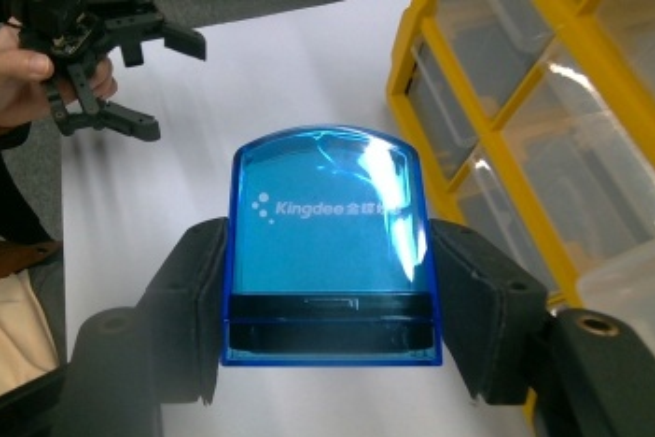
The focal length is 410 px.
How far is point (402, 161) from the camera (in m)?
0.094
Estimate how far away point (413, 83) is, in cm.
40.1
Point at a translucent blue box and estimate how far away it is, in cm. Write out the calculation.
Location: (331, 303)
Edges: (332, 127), (332, 365)
Apparent span = 365 − 127 = 238 px
True span ≈ 5.3 cm
Distance = focal length × true span / apparent span = 410 × 5.3 / 238 = 9.1 cm
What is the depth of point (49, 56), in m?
0.300
